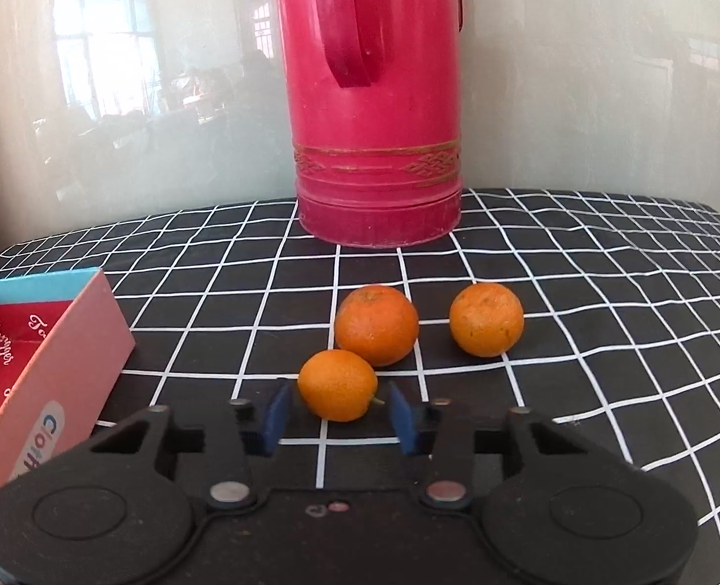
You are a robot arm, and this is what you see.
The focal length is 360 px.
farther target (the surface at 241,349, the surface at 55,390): the surface at 241,349
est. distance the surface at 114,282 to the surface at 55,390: 0.169 metres
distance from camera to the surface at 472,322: 0.167 metres
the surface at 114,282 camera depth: 0.260 metres
